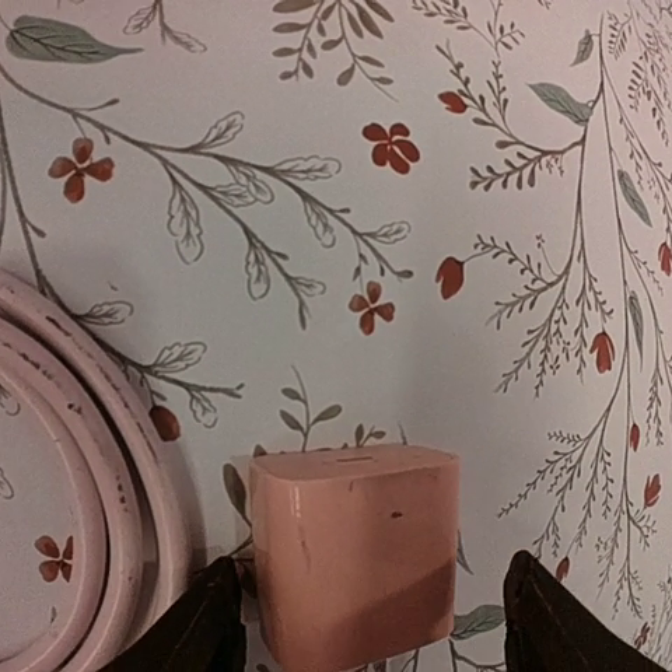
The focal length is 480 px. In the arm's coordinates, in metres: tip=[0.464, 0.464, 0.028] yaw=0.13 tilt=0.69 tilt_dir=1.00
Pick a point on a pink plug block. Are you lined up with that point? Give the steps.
Pink plug block: at (353, 548)
Going straight down, the gripper lands at: (371, 579)
Offset right in the picture ≈ -0.008 m
Offset up in the picture ≈ 0.012 m
Picture right, in the arm's axes = (cos(yaw), sin(yaw)) = (cos(0.13), sin(0.13)) = (0.992, 0.130)
Picture up, in the arm's axes = (-sin(yaw), cos(yaw)) = (-0.130, 0.992)
Move = offset right * picture right + offset up * picture up = -0.008 * (0.992, 0.130) + 0.012 * (-0.130, 0.992) = (-0.009, 0.011) m
Goal = tip + move = (0.464, 0.464) + (-0.009, 0.011) = (0.455, 0.475) m
Distance to move = sqrt((-0.009)^2 + 0.011^2) = 0.014 m
Lined up (within 0.02 m)? 0.014 < 0.02, so yes
